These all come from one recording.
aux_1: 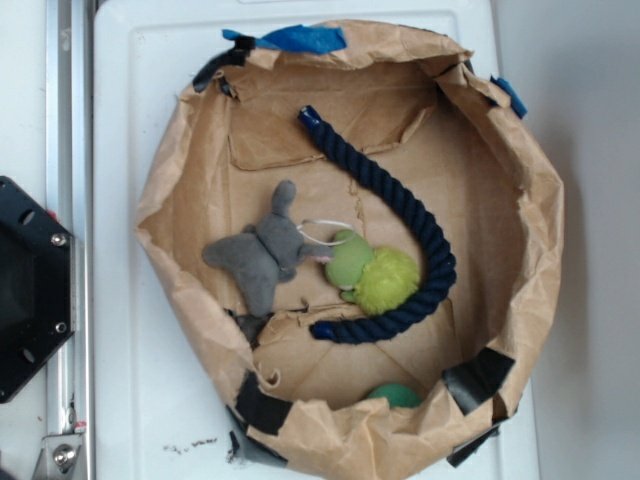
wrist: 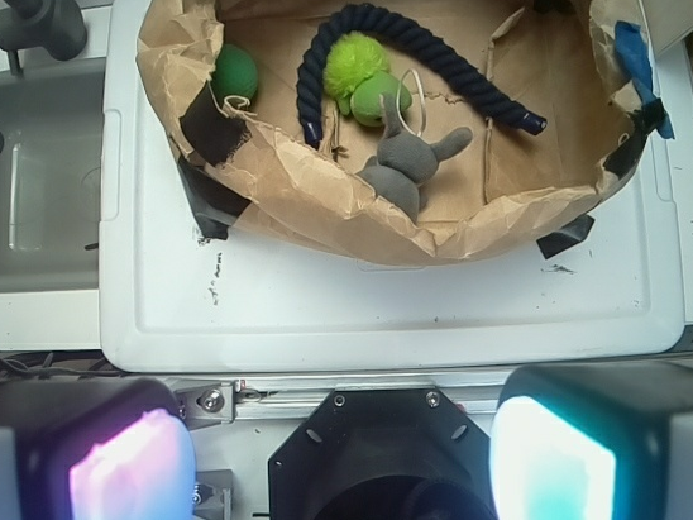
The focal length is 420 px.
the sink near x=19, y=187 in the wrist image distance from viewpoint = 32.6 cm
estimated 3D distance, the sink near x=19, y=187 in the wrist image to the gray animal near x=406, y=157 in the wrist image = 32.2 cm
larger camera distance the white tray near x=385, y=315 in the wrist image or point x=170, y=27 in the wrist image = the white tray near x=385, y=315 in the wrist image
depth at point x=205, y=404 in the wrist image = 27.7 cm
